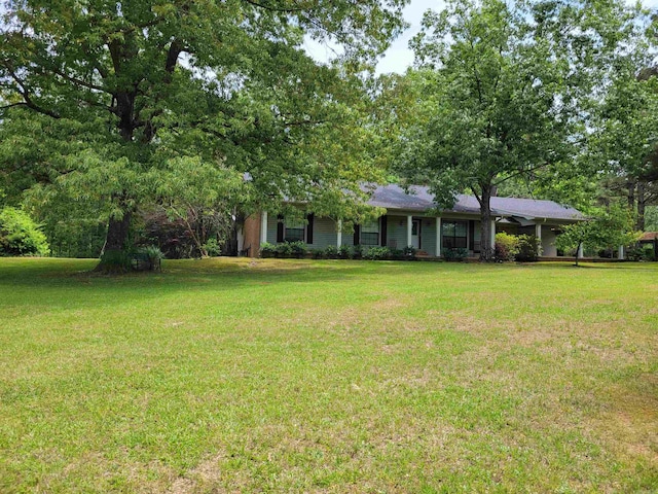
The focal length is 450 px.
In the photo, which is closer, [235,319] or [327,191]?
[235,319]

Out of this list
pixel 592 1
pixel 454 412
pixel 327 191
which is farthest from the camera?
pixel 592 1

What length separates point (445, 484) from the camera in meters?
2.59

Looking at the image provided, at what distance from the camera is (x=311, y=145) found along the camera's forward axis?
1449cm

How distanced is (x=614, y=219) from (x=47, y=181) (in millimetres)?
21292

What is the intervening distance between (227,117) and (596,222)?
55.3 feet

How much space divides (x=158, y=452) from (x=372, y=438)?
1386 mm

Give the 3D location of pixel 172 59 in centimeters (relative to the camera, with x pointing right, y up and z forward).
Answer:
(-456, 545, 1317)

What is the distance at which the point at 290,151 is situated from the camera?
47.4 ft

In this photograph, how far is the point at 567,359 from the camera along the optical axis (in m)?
4.77

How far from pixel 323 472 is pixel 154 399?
5.51 ft

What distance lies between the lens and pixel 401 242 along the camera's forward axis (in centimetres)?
2486

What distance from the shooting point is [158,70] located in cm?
1198

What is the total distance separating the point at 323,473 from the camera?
2.66m

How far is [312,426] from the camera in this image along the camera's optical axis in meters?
3.22

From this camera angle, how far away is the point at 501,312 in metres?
7.01

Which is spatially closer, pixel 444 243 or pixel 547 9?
pixel 547 9

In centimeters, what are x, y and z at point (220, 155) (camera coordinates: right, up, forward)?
(-324, 272, 1353)

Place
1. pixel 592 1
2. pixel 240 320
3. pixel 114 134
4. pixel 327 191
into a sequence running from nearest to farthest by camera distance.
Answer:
pixel 240 320 → pixel 114 134 → pixel 327 191 → pixel 592 1

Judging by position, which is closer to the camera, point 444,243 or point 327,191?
point 327,191

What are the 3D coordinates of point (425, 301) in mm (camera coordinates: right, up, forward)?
(1735, -974, 8180)

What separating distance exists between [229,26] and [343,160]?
18.2 feet

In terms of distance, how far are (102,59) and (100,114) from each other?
2079 millimetres
